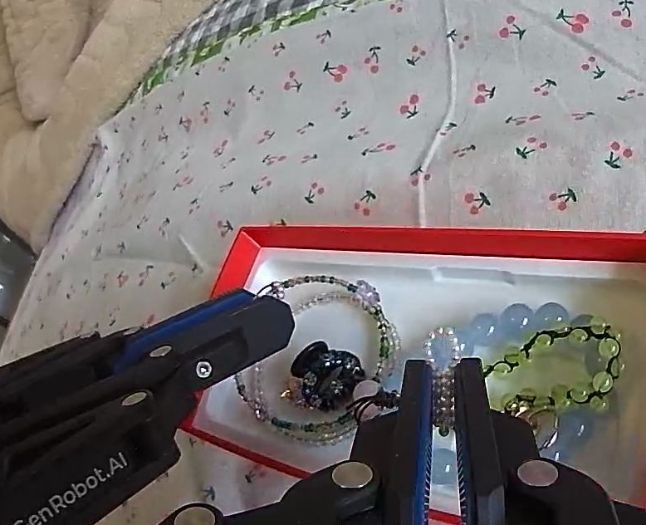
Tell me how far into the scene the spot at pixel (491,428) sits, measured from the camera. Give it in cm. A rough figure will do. The spot at pixel (491,428) sits about 9 centimetres away.
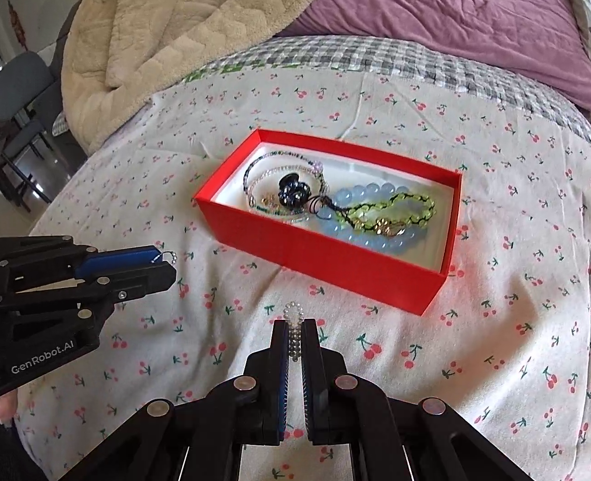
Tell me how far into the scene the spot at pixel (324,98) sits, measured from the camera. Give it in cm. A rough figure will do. The spot at pixel (324,98) sits about 34 centimetres away.
